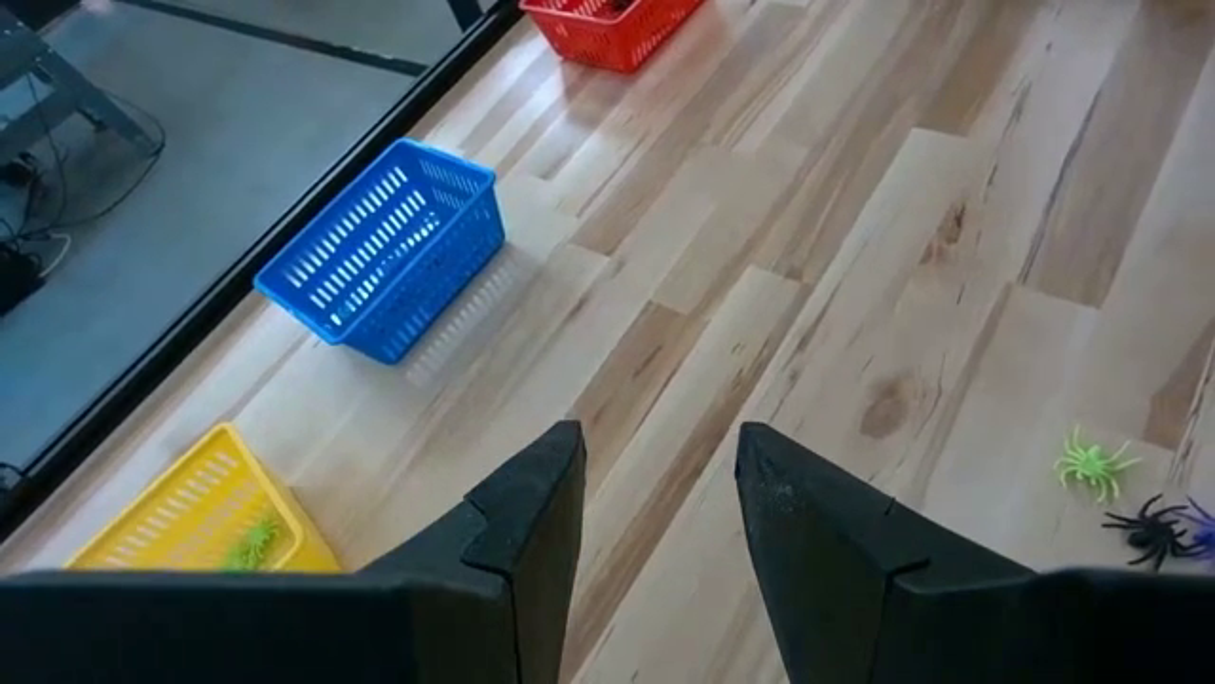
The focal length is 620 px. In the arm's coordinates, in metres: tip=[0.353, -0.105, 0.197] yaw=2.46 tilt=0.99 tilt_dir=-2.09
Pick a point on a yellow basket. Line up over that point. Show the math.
Yellow basket: pixel (192, 515)
Spot straight below the gripper: (752, 651)
Error right in the image ~ -0.318 m
Error up in the image ~ 0.084 m
Image right, in the arm's axes = (cos(yaw), sin(yaw)) = (cos(2.46), sin(2.46)) = (-0.777, 0.630)
Image up, in the arm's axes = (-sin(yaw), cos(yaw)) = (-0.630, -0.777)
Move = error right * image right + error up * image up = -0.318 * (-0.777, 0.630) + 0.084 * (-0.630, -0.777) = (0.194, -0.266) m
New position = tip + move = (0.353, -0.105) + (0.194, -0.266) = (0.547, -0.371) m
Length of the move = sqrt(0.194**2 + (-0.266)**2) = 0.329 m
Already lined up (within 0.02 m)? 0.329 >= 0.02, so no
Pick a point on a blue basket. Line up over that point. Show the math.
Blue basket: pixel (369, 274)
Spot straight below the gripper: (752, 651)
Error right in the image ~ -0.254 m
Error up in the image ~ 0.275 m
Image right, in the arm's axes = (cos(yaw), sin(yaw)) = (cos(2.46), sin(2.46)) = (-0.777, 0.630)
Image up, in the arm's axes = (-sin(yaw), cos(yaw)) = (-0.630, -0.777)
Move = error right * image right + error up * image up = -0.254 * (-0.777, 0.630) + 0.275 * (-0.630, -0.777) = (0.024, -0.374) m
New position = tip + move = (0.353, -0.105) + (0.024, -0.374) = (0.377, -0.479) m
Length of the move = sqrt(0.024**2 + (-0.374)**2) = 0.375 m
Already lined up (within 0.02 m)? 0.375 >= 0.02, so no
